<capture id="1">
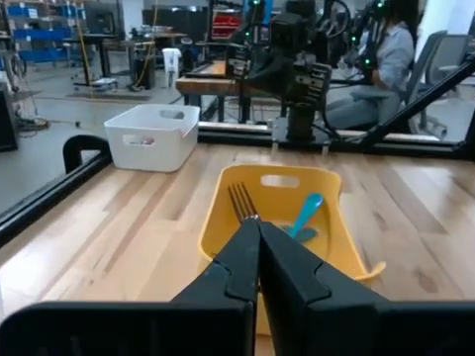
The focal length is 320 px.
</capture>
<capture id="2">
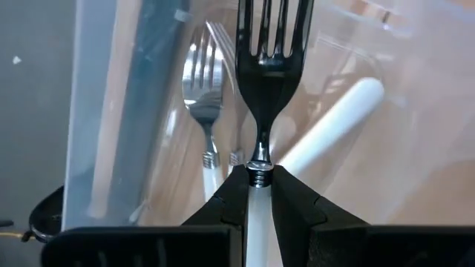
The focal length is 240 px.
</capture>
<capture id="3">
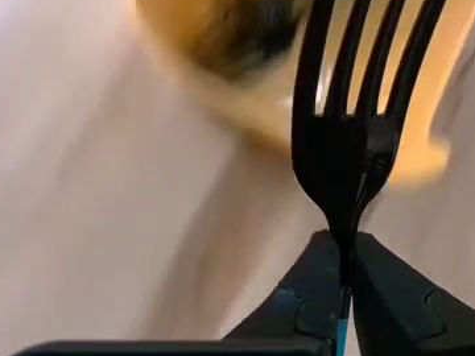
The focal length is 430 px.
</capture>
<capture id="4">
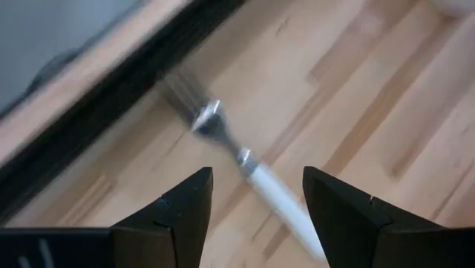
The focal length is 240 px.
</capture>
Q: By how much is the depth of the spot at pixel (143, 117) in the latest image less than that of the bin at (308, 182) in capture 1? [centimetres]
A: 26.6
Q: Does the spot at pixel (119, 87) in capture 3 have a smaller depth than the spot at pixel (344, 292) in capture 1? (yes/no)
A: No.
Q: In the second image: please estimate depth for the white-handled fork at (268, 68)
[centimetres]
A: 8.9
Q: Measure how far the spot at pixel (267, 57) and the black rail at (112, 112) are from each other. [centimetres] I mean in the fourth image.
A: 10.6
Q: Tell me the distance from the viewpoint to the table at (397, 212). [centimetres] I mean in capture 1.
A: 47.1
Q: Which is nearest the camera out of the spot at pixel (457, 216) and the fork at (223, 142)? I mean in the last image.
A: fork at (223, 142)
